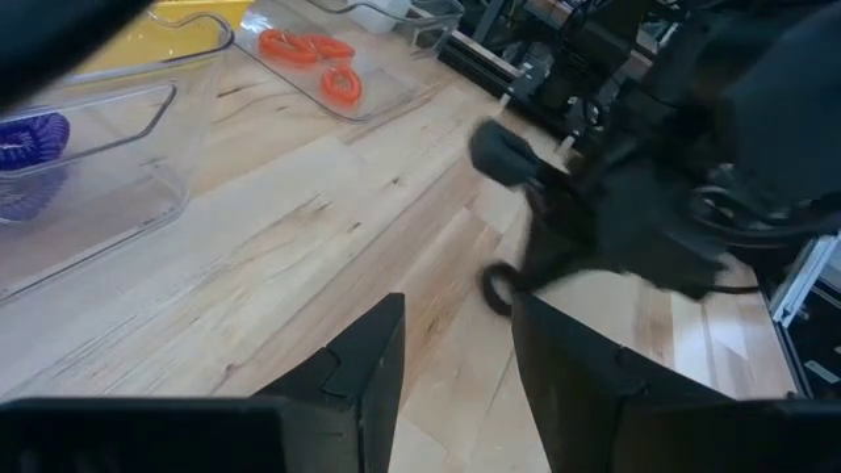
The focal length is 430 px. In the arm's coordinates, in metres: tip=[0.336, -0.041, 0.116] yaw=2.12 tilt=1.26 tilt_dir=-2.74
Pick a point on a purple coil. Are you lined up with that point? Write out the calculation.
Purple coil: at (33, 137)
Spot straight below the gripper: below the picture
Error right in the picture ≈ -0.192 m
Error up in the picture ≈ 0.131 m
Picture right, in the arm's axes = (cos(yaw), sin(yaw)) = (cos(2.12), sin(2.12)) = (-0.522, 0.853)
Picture up, in the arm's axes = (-sin(yaw), cos(yaw)) = (-0.853, -0.522)
Move = error right × picture right + error up × picture up = -0.192 × (-0.522, 0.853) + 0.131 × (-0.853, -0.522) = (-0.012, -0.232) m
Target = tip + move = (0.336, -0.041) + (-0.012, -0.232) = (0.324, -0.273) m
Length of the move = √((-0.012)² + (-0.232)²) = 0.232 m
Lined up (within 0.02 m)? 0.232 ≥ 0.02, so no
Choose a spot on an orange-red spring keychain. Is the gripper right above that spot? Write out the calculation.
Orange-red spring keychain: at (339, 79)
Spot straight below the gripper: below the picture
Error right in the picture ≈ -0.063 m
Error up in the picture ≈ 0.378 m
Picture right, in the arm's axes = (cos(yaw), sin(yaw)) = (cos(2.12), sin(2.12)) = (-0.522, 0.853)
Picture up, in the arm's axes = (-sin(yaw), cos(yaw)) = (-0.853, -0.522)
Move = error right × picture right + error up × picture up = -0.063 × (-0.522, 0.853) + 0.378 × (-0.853, -0.522) = (-0.290, -0.251) m
Target = tip + move = (0.336, -0.041) + (-0.290, -0.251) = (0.046, -0.292) m
Length of the move = √((-0.290)² + (-0.251)²) = 0.384 m
Lined up (within 0.02 m)? 0.384 ≥ 0.02, so no
